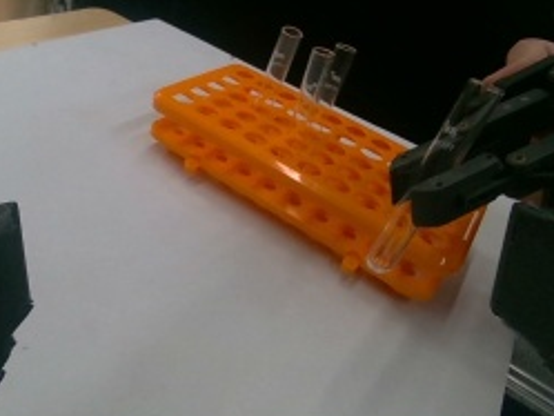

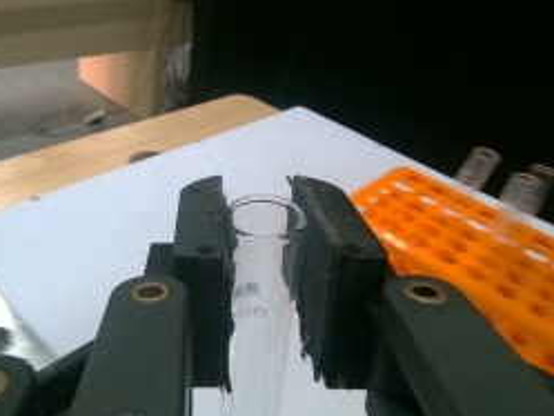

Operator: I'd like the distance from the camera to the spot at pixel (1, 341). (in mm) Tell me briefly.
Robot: About 193 mm from the camera.
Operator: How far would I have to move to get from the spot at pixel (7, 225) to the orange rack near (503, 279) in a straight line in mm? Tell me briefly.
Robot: 370 mm or so.
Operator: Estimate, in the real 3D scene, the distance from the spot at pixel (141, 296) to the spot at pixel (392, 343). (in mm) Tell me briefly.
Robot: Somewhere around 38 mm.
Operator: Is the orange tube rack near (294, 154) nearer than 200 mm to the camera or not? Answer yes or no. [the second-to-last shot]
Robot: No.
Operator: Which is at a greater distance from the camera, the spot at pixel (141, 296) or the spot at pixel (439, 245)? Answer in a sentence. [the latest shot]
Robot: The spot at pixel (439, 245) lies farther out.
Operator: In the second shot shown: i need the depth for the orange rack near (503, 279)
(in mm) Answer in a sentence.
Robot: I'd say 361 mm.
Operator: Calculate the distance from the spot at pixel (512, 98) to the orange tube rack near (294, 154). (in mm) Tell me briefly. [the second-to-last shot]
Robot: Approximately 139 mm.
